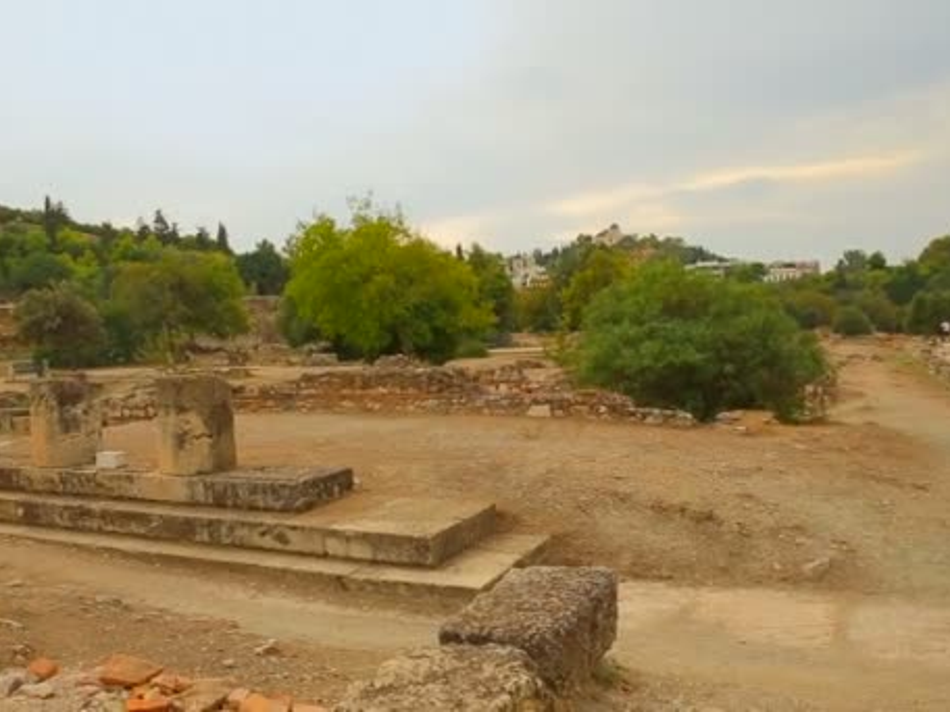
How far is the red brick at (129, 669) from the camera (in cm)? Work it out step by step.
Endpoints: (98, 667), (160, 673)
True size ≈ 32.5 cm
Size in pixels = √((160 - 98)² + (673 - 667)²) = 62 px
Focal length ≈ 940 px
Distance = focal length · true size / size in pixels = 940 · 32.5 / 62 = 492.7 cm
